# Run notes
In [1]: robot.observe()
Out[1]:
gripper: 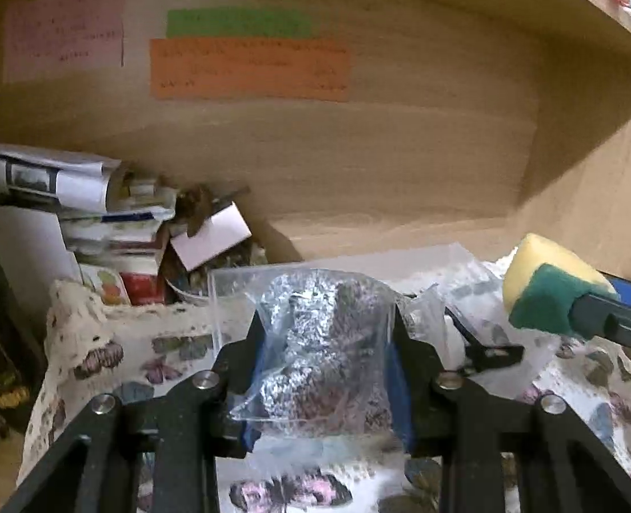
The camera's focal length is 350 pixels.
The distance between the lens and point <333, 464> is 21.7 centimetres.
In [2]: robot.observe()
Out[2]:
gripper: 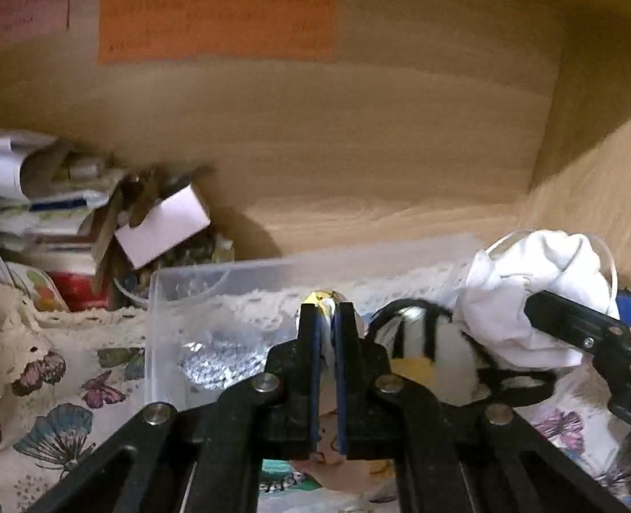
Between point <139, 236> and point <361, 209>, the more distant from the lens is point <361, 209>.
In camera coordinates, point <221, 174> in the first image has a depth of 36.1 centimetres.
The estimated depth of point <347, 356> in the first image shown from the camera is 9.3 centimetres.
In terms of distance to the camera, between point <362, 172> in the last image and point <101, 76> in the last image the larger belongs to point <362, 172> in the last image.
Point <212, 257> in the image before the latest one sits 33.9 centimetres from the camera.
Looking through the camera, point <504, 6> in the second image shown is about 27.3 centimetres away.
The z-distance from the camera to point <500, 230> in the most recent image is 47.3 centimetres.
